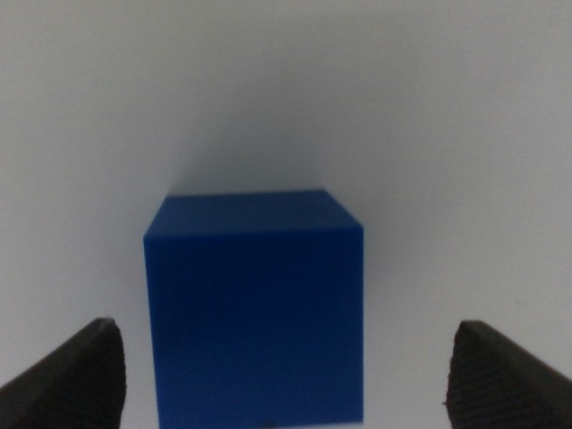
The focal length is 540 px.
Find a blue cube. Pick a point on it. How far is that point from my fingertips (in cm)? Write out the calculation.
Where the fingertips would meet: at (290, 357), depth: about 11.9 cm
Blue cube: at (255, 254), depth: about 12.9 cm
Ahead = object depth - fingertip depth = 12.9 - 11.9 = 1.0 cm
Right of the fingertips: about -0.8 cm
Down from the fingertips: about -2.2 cm
Straight-line distance = sqrt(ahead^2 + right^2 + down^2) = sqrt(1.0^2 + (-0.8)^2 + (-2.2)^2) = 2.5 cm
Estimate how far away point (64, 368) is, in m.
0.09
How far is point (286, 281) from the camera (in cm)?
13.1
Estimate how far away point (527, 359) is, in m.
0.10
